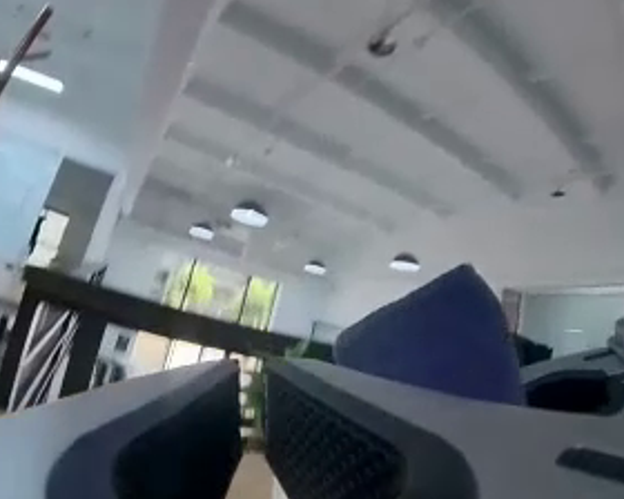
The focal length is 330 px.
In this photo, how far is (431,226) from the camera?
21.882 ft

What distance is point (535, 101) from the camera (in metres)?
3.06

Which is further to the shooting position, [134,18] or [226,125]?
[226,125]

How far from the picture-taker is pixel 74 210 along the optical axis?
408.3 centimetres

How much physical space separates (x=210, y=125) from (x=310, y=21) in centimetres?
241.9

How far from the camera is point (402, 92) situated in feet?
12.25

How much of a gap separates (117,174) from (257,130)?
7.332 ft

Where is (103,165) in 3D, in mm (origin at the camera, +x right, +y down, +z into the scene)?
(-3056, -1191, 4265)

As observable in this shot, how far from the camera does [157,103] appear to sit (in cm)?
197.2

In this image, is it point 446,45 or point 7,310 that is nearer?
point 7,310

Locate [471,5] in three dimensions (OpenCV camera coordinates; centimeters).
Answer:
(139.2, -192.7, 228.2)

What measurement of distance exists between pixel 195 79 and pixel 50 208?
2785 millimetres

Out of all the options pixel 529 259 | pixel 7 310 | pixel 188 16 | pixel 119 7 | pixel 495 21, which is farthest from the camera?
pixel 529 259

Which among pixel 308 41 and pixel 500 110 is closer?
pixel 308 41

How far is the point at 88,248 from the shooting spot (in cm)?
422.8

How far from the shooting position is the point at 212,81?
383.7 cm

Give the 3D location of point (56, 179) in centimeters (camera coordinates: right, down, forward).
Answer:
(-360.8, -92.7, 388.4)

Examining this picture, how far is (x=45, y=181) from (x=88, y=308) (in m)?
4.67

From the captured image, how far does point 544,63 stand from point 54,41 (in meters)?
5.83

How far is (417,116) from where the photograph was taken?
4.04m

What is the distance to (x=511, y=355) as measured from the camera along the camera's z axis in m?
0.13

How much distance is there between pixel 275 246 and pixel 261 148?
2.73 meters

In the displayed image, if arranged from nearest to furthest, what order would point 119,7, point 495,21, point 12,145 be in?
point 495,21 < point 119,7 < point 12,145
